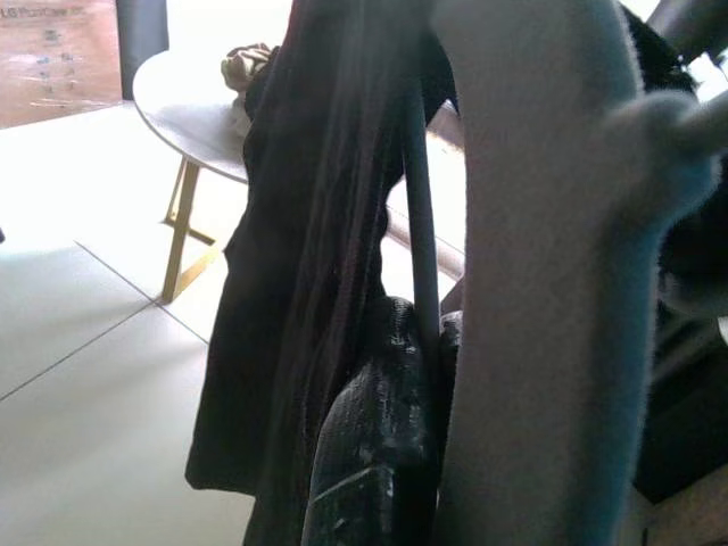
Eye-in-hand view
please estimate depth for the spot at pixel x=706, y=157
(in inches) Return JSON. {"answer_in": 2.6}
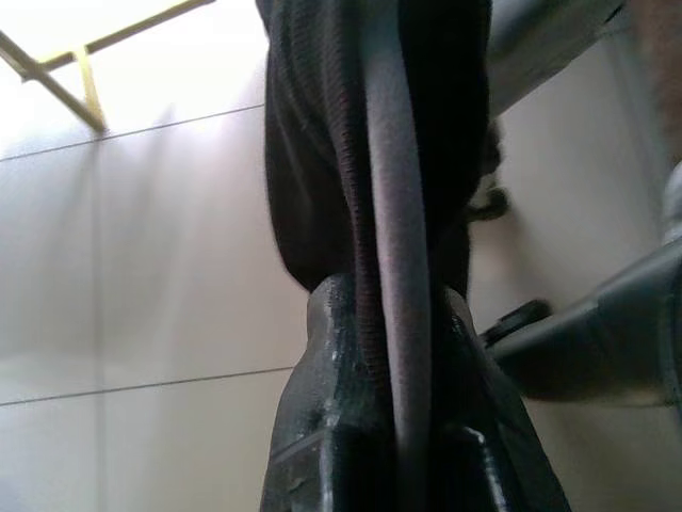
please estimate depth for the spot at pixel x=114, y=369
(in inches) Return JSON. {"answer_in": 34.5}
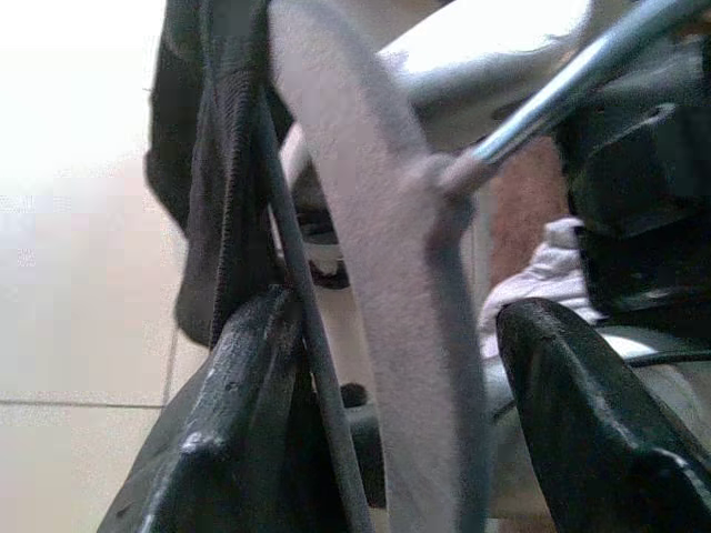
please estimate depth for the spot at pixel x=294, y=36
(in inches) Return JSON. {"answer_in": 3.6}
